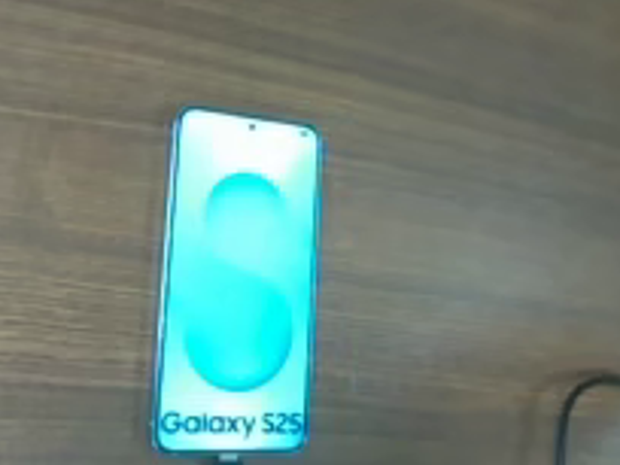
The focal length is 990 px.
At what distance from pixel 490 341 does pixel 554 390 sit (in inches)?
1.96

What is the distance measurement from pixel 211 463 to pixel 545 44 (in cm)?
29.1

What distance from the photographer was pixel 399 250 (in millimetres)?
484

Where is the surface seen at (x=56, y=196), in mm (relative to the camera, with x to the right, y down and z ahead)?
(-103, -15, 408)

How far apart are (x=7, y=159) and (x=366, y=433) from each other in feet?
0.665

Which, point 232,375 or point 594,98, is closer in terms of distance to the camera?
point 232,375

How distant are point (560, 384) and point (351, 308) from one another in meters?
0.135

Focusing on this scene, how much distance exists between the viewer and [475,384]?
1.633ft

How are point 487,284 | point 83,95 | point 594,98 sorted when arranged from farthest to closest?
point 594,98 → point 487,284 → point 83,95

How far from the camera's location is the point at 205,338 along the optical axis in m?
0.425

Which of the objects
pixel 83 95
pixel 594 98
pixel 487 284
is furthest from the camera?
pixel 594 98

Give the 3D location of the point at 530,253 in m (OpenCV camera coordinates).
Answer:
(0.118, 0.011, 0.523)

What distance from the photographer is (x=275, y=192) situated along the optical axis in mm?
445

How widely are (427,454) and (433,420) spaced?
1.6cm

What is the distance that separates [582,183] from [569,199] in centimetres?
1.3

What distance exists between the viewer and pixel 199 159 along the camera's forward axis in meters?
0.430

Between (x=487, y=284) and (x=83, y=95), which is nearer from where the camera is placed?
(x=83, y=95)

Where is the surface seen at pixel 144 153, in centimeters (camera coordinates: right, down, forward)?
(-7.1, -3.4, 42.6)

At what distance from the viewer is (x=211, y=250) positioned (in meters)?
0.429

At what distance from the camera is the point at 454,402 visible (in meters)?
0.491

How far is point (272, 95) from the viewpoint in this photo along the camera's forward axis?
0.458 meters

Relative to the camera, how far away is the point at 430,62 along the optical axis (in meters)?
0.503

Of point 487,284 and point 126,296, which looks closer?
point 126,296
